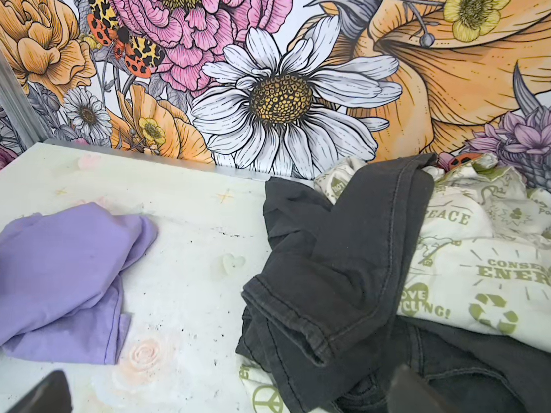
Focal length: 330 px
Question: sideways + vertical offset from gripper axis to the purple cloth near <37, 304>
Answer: Left: 23.0 cm, down: 20.6 cm

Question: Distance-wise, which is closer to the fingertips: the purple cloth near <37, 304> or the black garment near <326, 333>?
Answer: The black garment

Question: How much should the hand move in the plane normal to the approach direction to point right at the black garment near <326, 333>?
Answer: Right: 7.2 cm, down: 10.4 cm

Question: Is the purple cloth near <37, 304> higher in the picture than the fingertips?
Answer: Yes

